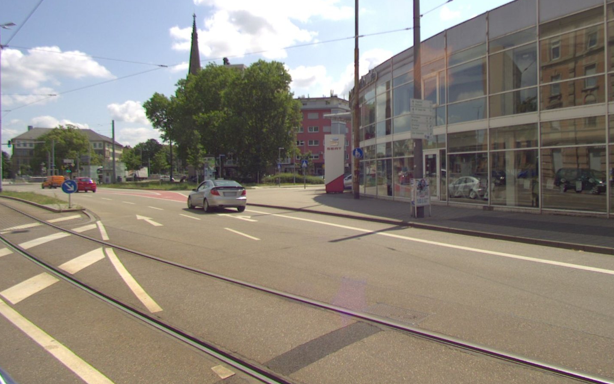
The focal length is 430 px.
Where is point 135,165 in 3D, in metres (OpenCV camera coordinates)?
(-25.21, -3.91, 65.13)

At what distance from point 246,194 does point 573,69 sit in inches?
629

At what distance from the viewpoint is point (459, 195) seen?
17.5 metres

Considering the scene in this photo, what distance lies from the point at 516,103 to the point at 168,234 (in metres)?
12.9

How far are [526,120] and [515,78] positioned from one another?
2617 mm

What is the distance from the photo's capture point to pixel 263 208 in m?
22.0

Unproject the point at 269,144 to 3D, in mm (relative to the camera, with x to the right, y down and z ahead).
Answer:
(-5563, -7015, 64229)

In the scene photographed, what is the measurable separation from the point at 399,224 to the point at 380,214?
9.06ft

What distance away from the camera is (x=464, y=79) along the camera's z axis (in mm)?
20401

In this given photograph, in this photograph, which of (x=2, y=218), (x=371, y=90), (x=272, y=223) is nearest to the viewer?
(x=272, y=223)

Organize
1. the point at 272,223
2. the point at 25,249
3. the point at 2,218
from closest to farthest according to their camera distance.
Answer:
the point at 25,249 → the point at 272,223 → the point at 2,218

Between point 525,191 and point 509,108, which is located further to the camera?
point 525,191

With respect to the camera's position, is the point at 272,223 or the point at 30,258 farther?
the point at 272,223

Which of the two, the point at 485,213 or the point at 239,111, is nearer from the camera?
the point at 485,213

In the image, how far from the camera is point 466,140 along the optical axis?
1784 cm

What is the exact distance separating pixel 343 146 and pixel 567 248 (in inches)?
1040

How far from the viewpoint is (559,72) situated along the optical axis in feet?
62.2

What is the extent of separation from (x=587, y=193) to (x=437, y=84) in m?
7.25

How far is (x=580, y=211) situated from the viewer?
40.0 ft

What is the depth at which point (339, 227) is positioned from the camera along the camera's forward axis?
12678mm

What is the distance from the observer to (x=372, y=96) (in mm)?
26002

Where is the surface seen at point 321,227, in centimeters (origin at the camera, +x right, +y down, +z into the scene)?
(45, 101, 1270)

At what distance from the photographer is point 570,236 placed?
922 centimetres
